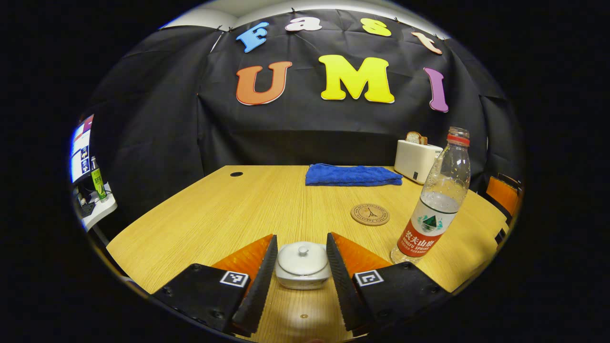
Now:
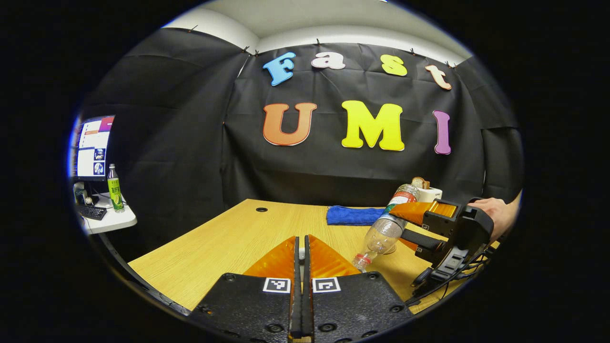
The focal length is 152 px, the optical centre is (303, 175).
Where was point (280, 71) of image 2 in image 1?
[253, 39]
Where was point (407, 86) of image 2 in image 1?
[392, 44]
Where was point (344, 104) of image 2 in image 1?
[321, 58]
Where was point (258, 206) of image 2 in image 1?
[233, 171]
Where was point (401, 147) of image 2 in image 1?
[391, 100]
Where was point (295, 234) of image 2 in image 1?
[264, 196]
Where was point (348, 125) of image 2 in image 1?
[327, 77]
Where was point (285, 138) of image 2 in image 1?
[259, 97]
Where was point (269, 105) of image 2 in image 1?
[242, 69]
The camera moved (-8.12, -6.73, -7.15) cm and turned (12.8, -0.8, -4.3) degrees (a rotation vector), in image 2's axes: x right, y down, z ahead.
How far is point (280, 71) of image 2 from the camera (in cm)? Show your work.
Match in image 1: (253, 39)
Lens distortion: too large to triangulate
Depth by eye ~ 81.6 cm
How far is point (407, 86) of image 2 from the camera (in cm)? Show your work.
Match in image 1: (392, 44)
Lens distortion: too large to triangulate
Depth by eye ~ 62.4 cm
